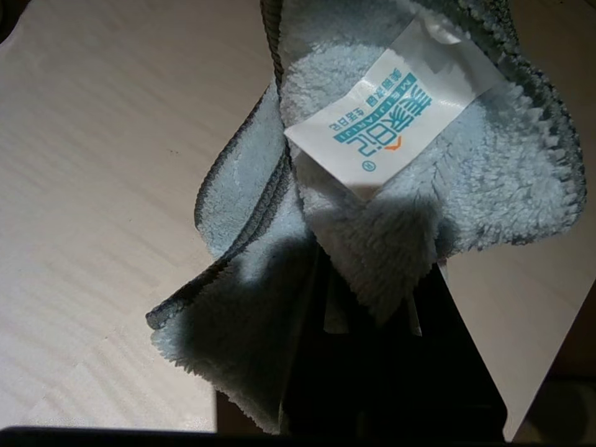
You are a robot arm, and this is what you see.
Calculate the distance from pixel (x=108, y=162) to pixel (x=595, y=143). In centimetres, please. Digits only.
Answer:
34.2
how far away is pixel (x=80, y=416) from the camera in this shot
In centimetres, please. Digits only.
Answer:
19.6
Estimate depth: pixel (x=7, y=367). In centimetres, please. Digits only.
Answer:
19.8
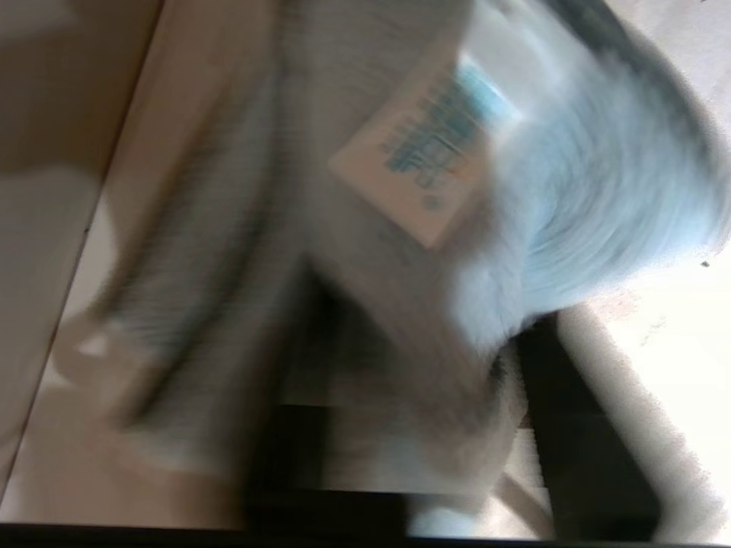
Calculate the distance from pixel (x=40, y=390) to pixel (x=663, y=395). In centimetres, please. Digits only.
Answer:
18.9
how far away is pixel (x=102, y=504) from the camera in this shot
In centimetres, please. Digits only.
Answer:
17.3
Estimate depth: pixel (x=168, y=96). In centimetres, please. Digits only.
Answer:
13.5
